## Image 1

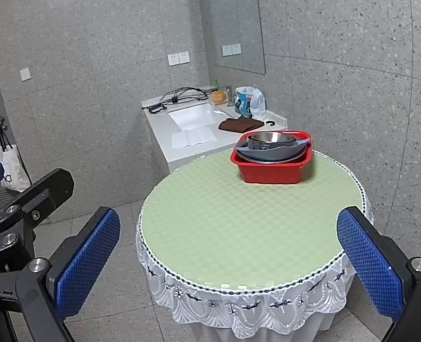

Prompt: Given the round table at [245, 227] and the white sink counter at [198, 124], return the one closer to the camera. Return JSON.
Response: {"estimate": "round table"}

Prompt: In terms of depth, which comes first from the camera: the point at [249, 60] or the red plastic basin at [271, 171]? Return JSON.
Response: {"estimate": "red plastic basin at [271, 171]"}

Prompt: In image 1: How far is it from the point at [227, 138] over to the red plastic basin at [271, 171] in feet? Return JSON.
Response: {"estimate_ft": 1.9}

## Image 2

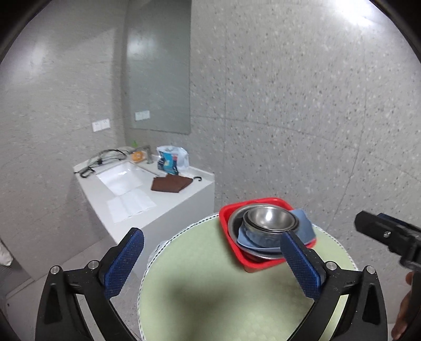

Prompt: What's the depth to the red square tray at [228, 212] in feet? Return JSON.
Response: {"estimate_ft": 1.5}

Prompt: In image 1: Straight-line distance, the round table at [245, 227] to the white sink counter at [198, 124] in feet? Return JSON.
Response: {"estimate_ft": 3.3}

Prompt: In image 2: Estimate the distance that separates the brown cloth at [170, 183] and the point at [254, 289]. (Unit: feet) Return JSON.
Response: {"estimate_ft": 2.2}

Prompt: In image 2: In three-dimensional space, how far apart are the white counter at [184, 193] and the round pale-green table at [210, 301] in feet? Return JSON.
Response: {"estimate_ft": 1.9}

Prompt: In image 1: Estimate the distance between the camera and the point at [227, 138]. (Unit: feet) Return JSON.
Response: {"estimate_ft": 4.0}

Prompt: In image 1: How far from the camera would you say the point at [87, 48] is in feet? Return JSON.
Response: {"estimate_ft": 5.4}

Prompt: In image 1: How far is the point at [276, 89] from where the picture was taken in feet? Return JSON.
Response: {"estimate_ft": 3.9}

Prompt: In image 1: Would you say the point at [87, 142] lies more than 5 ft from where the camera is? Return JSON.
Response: {"estimate": true}

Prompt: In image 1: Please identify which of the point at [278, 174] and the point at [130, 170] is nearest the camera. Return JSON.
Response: {"estimate": "point at [278, 174]"}

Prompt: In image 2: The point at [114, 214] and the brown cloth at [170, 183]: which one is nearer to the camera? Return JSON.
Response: {"estimate": "point at [114, 214]"}

